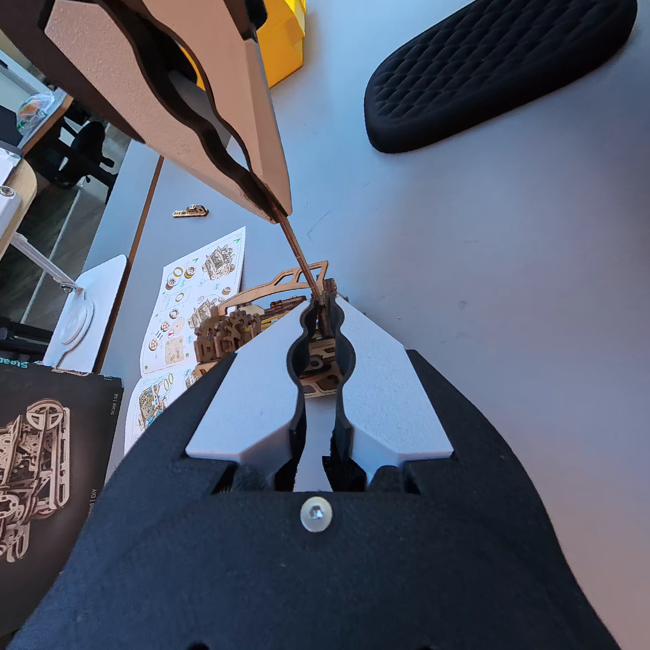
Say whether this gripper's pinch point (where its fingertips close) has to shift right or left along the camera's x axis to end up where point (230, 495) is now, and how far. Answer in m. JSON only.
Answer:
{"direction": "left", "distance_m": 0.018}

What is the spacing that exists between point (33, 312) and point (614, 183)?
4309 millimetres

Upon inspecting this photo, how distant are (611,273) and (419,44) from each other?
0.855 ft

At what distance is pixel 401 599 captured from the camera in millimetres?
41

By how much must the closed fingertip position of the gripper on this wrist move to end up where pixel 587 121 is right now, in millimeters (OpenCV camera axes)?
(171, -118, 25)

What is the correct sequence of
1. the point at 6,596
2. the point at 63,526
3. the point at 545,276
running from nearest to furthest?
the point at 545,276, the point at 6,596, the point at 63,526

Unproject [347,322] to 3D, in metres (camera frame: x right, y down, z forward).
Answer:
(0.009, -0.001, 0.111)

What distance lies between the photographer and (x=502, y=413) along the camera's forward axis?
5.76 inches

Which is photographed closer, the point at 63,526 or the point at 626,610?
the point at 626,610

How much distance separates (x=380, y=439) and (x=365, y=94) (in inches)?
12.79

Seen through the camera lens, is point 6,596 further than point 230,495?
Yes

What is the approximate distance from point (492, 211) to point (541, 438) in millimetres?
144

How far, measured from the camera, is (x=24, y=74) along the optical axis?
136.43 inches

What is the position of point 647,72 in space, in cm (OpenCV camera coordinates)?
(20.1, -15.7, 17.0)

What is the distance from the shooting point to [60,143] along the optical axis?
1828 mm

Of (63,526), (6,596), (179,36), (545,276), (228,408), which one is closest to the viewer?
(228,408)

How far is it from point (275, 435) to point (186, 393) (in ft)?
0.104

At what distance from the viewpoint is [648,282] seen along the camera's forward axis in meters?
0.137

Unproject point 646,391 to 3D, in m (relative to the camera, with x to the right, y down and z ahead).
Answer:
(0.146, 0.030, 0.124)

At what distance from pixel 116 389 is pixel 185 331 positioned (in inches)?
4.36

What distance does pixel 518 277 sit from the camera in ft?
0.541

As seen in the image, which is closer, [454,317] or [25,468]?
[454,317]

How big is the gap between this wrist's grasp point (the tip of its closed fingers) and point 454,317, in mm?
87

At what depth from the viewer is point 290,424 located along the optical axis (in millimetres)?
71

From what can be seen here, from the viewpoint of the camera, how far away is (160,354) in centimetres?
29.6

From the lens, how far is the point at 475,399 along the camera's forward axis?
154 millimetres

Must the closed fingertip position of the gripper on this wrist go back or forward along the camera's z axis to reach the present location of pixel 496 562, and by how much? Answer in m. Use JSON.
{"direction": "back", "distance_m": 0.109}
